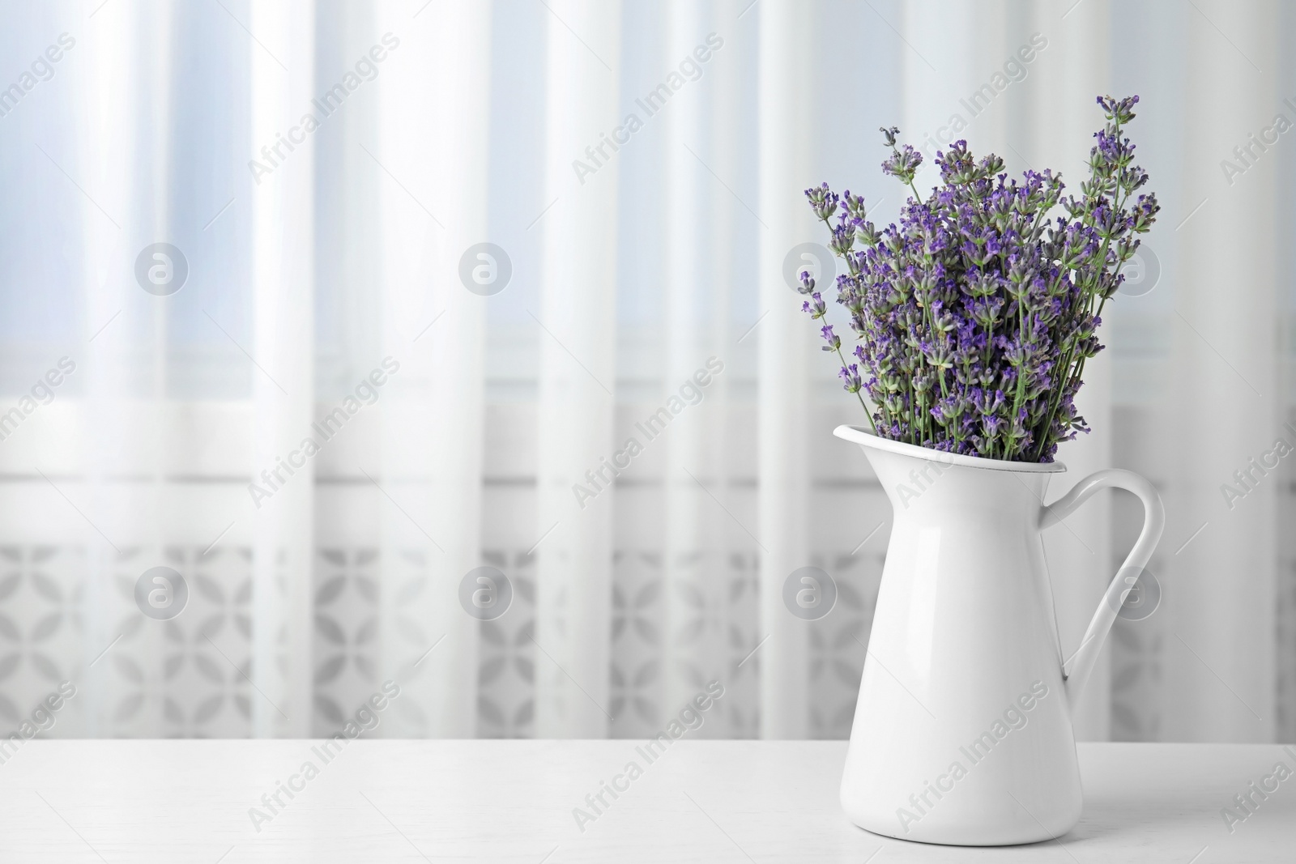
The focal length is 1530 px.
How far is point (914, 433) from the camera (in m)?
0.856
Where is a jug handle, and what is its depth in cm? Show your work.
Position in the image: (1120, 579)
Opposite edges: (1073, 706), (1123, 470)
Size in the image = √((1123 - 1073)² + (706 - 470)²) = 241 px
Physical size ≈ 13.6 cm
Distance from the camera = focal length · physical size / size in the image = 1530 · 13.6 / 241 = 86.3 cm
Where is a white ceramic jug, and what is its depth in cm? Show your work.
Position in the image: (974, 652)
Opposite edges: (954, 842), (993, 461)
Size in the image = √((993 - 954)² + (842 - 461)²) = 383 px
Physical size ≈ 21.3 cm
Distance from the camera = focal length · physical size / size in the image = 1530 · 21.3 / 383 = 85.1 cm
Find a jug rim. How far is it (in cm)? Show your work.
Position in the image: (944, 457)
Opposite edges: (833, 432), (1063, 470)
Size in the image = √((1063 - 833)² + (470 - 432)²) = 233 px
Physical size ≈ 12.9 cm
Distance from the camera = focal length · physical size / size in the image = 1530 · 12.9 / 233 = 84.7 cm
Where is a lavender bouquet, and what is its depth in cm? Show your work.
Position in the image: (982, 295)
Opposite edges: (868, 420), (1136, 96)
Size in the image = √((1136 - 868)² + (420 - 96)²) = 420 px
Physical size ≈ 22.9 cm
Distance from the camera = focal length · physical size / size in the image = 1530 · 22.9 / 420 = 83.4 cm
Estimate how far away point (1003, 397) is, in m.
0.816
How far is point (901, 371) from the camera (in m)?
0.848
